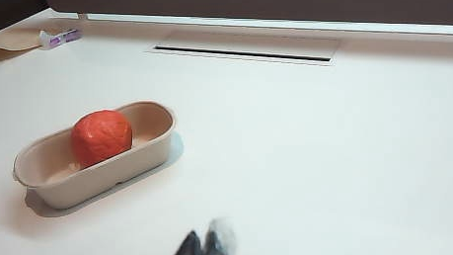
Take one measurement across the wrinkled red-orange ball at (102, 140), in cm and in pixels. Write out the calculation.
True span ≈ 5.8 cm
Edges: (91, 114), (109, 156)
Apparent span = √((109 − 91)² + (156 − 114)²) = 46 px
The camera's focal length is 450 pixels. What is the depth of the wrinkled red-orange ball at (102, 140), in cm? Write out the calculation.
Distance = focal length × true span ÷ apparent span = 450 × 5.8 ÷ 46 = 56.7 cm
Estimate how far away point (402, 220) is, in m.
0.443
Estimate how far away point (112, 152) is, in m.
0.540
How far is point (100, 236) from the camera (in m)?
0.474
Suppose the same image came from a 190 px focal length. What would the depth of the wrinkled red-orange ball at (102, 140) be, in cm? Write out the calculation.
Distance = focal length × true span ÷ apparent span = 190 × 5.8 ÷ 46 = 24.0 cm
